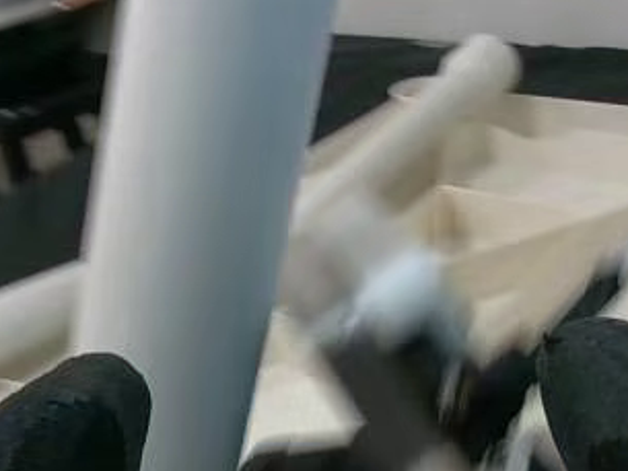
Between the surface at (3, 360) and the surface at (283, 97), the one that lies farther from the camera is the surface at (3, 360).
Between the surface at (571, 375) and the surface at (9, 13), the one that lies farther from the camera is the surface at (9, 13).
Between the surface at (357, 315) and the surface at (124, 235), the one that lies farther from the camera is the surface at (357, 315).
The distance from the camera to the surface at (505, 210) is 53.3 centimetres.
